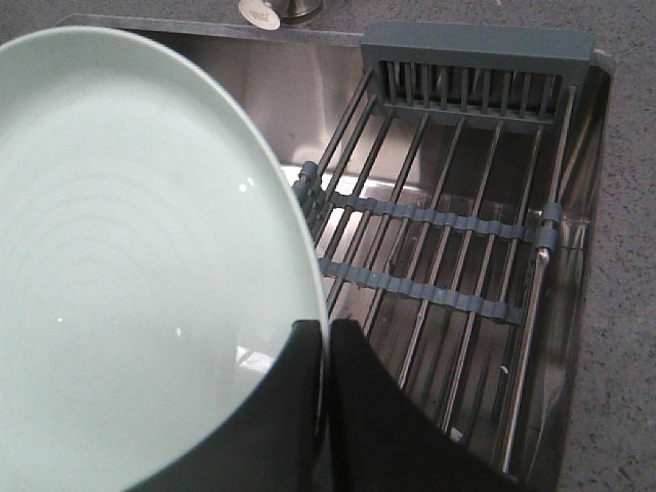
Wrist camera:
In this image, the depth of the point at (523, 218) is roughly 16.2 in.
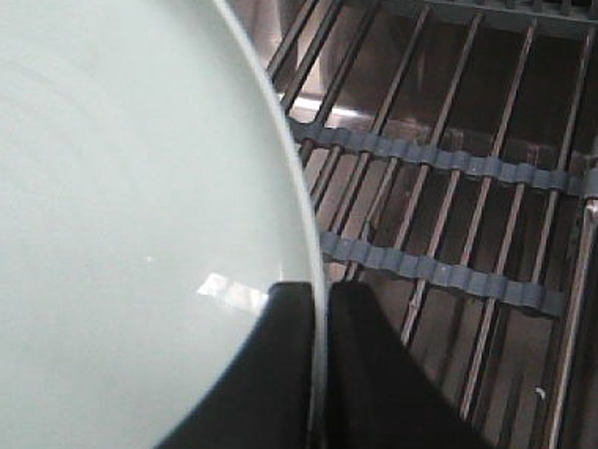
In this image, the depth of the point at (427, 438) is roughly 3.0 in.
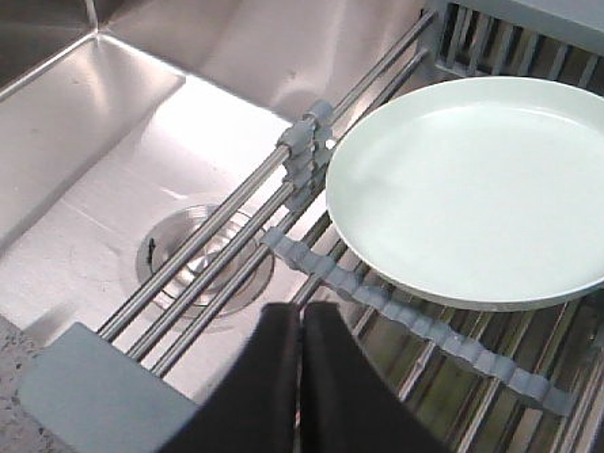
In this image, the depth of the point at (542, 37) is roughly 16.9 in.
